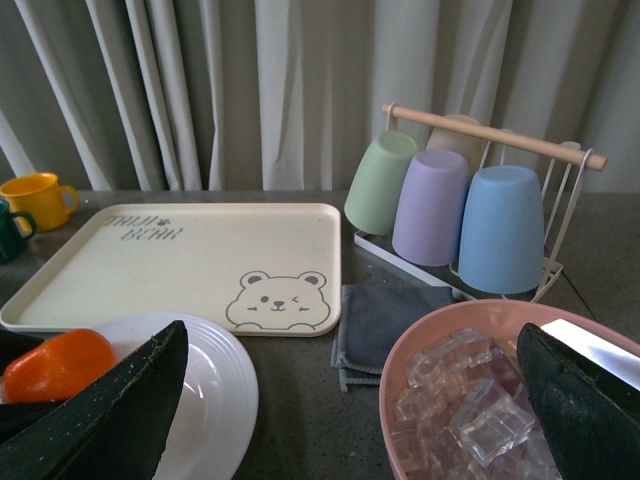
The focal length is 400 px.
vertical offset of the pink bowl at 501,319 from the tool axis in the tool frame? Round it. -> 13 cm down
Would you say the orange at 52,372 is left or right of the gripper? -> left
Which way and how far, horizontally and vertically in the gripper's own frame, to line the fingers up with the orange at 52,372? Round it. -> 20 cm left and 15 cm down
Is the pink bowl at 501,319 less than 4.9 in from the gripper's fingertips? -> nope
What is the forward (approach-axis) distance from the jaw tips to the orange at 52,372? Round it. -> ~12 cm
